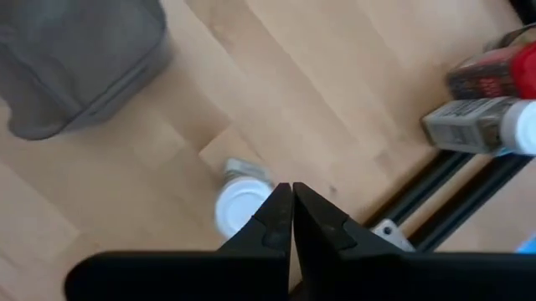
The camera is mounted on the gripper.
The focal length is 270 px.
1. fingers to the white-lidded jar at (487, 125) how far
Give it in metres.
0.224 meters.
2. fingers to the white lid at (246, 191) how far
Give it in metres.
0.082 meters.
